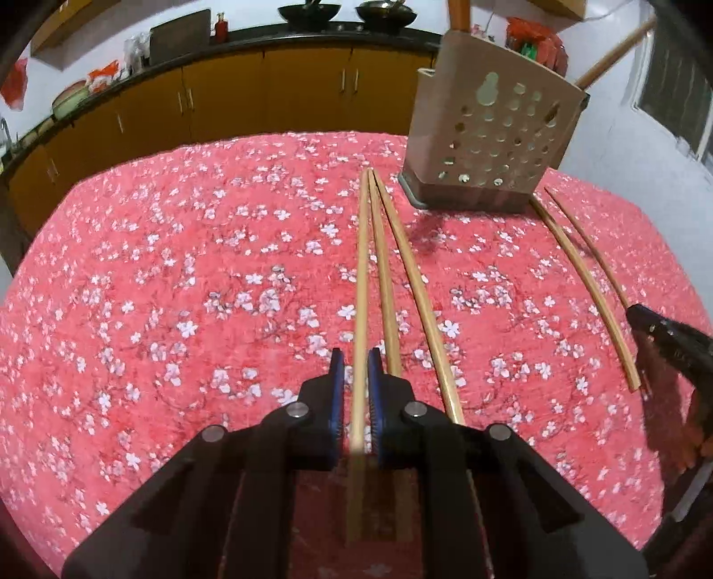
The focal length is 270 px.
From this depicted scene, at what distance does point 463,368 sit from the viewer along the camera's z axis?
5.14 inches

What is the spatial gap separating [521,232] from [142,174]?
0.408m

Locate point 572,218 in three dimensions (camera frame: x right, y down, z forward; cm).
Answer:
(24.3, -8.1, 22.8)

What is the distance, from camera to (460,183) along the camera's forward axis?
0.194 metres

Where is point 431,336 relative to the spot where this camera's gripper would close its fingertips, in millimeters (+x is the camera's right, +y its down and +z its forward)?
(40, -11, 7)

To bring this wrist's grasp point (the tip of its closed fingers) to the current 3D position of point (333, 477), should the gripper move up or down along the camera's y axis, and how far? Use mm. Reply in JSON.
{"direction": "down", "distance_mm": 44}

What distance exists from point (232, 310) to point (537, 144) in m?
0.252

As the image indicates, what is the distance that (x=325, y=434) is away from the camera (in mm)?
68

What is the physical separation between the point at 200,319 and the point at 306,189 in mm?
134

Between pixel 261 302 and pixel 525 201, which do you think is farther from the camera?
pixel 525 201

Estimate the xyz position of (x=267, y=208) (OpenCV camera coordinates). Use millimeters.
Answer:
(-67, -63, 194)

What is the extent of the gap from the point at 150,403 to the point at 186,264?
9.4 cm

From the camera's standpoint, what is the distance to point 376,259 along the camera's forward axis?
0.171 metres

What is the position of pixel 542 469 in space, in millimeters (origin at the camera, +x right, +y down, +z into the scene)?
(47, 45, 46)

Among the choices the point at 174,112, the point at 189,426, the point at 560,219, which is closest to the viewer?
the point at 189,426

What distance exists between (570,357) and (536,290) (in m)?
0.055

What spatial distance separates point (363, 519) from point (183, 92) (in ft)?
4.708

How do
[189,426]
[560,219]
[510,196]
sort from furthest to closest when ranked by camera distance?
[560,219] → [510,196] → [189,426]

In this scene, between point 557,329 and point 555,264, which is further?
point 555,264

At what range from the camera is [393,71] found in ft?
3.065

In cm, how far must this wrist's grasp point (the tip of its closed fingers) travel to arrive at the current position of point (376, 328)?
2.2

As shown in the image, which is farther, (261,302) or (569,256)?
(569,256)

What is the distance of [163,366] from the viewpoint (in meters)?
0.115

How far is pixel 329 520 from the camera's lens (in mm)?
83

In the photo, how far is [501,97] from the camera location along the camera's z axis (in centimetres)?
12.9

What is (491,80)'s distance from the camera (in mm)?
118

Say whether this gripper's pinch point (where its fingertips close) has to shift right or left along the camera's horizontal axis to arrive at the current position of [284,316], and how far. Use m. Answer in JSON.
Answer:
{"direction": "left", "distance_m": 0.037}
